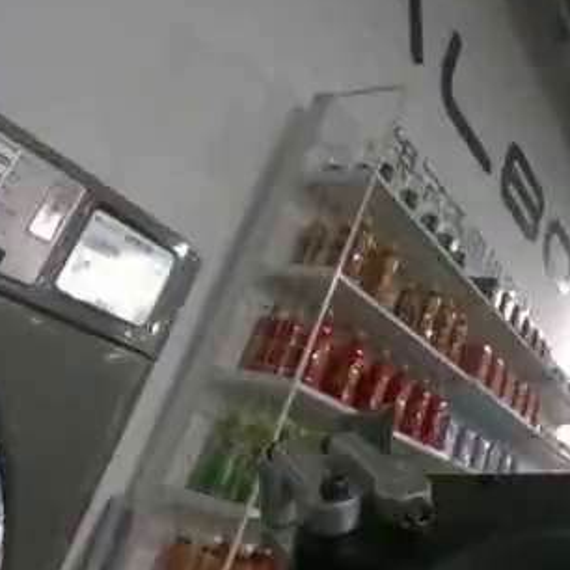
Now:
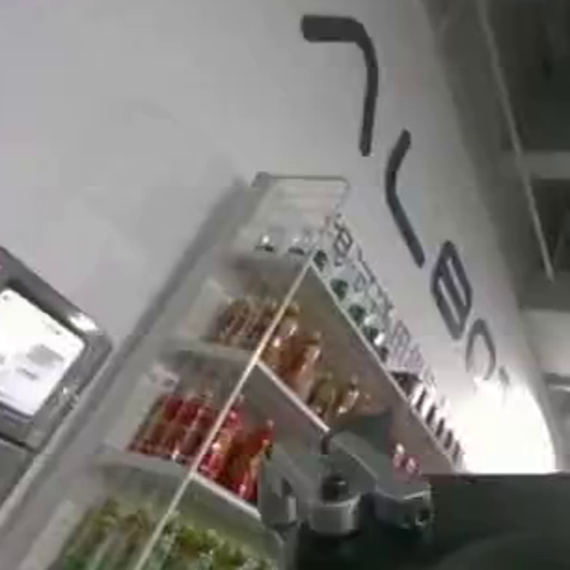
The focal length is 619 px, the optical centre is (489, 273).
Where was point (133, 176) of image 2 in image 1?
[198, 111]
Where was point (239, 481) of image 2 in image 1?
[341, 388]
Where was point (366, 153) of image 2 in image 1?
[418, 61]
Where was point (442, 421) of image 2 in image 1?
[526, 321]
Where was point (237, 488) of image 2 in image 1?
[340, 395]
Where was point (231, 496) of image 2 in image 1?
[336, 402]
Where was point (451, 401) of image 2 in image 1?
[533, 300]
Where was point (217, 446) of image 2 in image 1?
[315, 357]
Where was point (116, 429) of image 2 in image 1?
[225, 352]
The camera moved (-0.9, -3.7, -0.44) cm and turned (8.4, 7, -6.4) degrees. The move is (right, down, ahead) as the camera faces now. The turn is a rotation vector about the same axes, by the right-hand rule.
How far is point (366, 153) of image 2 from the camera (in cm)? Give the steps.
Match in image 1: (418, 61)
Lens distortion: small
With the camera's turn undone = (418, 61) rotated by (-8.4, -7, 6.4) degrees = (363, 145)
Parallax in y = 145 − 153 = -8 px, too small to triangulate
Depth by eye ≈ 272.1 cm
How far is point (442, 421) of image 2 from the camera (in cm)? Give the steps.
Match in image 1: (526, 321)
Lens distortion: small
With the camera's turn undone = (526, 321) rotated by (-8.4, -7, 6.4) degrees = (439, 414)
Parallax in y = 414 − 421 = -7 px, too small to triangulate
Depth by eye ≈ 315.2 cm
